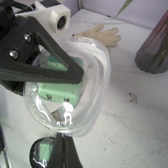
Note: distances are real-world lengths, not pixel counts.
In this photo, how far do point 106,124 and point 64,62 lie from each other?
27.0 cm

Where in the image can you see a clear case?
(97, 87)

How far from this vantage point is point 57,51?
8.9 cm

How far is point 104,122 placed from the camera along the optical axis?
0.313m

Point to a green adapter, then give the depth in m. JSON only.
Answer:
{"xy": [58, 93], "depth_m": 0.084}

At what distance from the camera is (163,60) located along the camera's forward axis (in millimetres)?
327

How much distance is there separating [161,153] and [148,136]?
0.121 feet

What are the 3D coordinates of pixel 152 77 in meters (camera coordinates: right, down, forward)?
(0.214, -0.019, 0.363)

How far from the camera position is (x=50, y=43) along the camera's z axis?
88 mm

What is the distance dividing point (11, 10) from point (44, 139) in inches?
11.95

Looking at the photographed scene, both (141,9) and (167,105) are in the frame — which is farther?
(141,9)

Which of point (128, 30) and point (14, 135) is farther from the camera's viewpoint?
point (128, 30)

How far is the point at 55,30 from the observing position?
0.141 metres

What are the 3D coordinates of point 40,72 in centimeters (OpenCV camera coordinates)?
(-3.7, -0.9, 7.4)

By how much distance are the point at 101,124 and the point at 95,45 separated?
0.254 meters

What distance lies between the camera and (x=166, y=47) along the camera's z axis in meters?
0.295

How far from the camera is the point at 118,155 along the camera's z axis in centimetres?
27.6

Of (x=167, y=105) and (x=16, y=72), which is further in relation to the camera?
(x=167, y=105)

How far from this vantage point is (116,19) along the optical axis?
1.750ft
